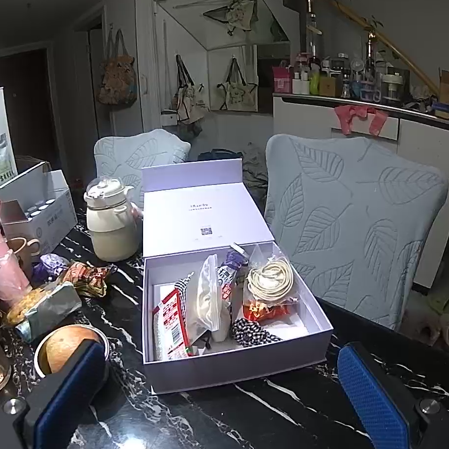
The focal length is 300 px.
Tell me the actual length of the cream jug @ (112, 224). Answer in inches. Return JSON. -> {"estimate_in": 6.4}
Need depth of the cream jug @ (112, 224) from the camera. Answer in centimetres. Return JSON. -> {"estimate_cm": 52.9}
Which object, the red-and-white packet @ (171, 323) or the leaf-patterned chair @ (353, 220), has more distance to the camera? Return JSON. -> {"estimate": "leaf-patterned chair"}
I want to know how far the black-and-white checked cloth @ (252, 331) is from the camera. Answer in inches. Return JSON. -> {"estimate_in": 14.5}
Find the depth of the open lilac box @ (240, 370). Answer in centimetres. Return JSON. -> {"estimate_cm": 32.9}
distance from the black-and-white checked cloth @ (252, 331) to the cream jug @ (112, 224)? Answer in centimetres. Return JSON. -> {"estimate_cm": 32.4}
